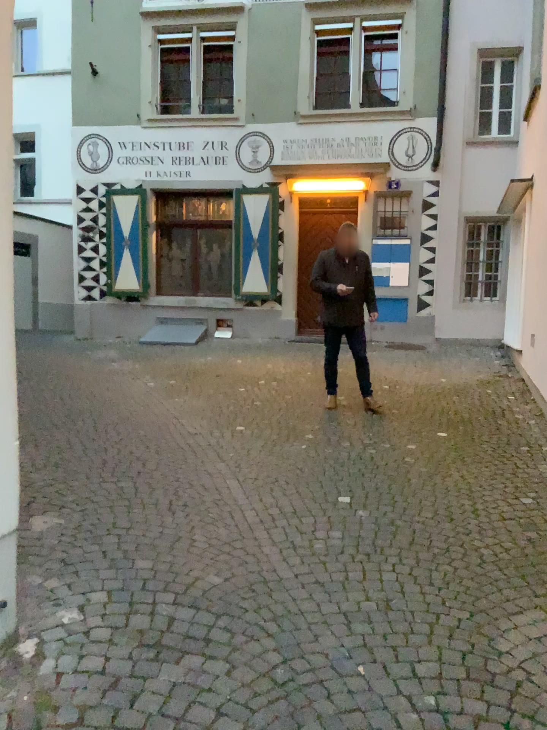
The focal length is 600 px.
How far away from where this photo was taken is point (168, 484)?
359 cm

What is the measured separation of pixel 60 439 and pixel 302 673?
2767mm

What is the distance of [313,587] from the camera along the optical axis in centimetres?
255

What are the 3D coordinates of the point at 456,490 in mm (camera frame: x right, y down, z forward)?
(1087, 790, 3582)

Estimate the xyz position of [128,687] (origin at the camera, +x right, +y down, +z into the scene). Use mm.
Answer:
(-438, 1003, 1839)

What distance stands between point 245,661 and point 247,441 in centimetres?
255

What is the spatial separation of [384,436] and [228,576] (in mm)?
2354

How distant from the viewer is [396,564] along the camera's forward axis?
274cm

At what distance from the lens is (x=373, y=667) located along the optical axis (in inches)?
80.4

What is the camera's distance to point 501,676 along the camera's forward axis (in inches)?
79.2

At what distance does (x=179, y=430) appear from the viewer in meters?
4.71

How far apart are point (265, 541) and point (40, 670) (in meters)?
1.29

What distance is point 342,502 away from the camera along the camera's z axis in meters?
3.46

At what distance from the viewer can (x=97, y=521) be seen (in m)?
2.97

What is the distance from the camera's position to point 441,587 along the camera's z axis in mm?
2537

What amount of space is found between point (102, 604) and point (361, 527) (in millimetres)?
1402

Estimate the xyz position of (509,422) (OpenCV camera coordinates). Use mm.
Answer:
(1934, 529, 4922)
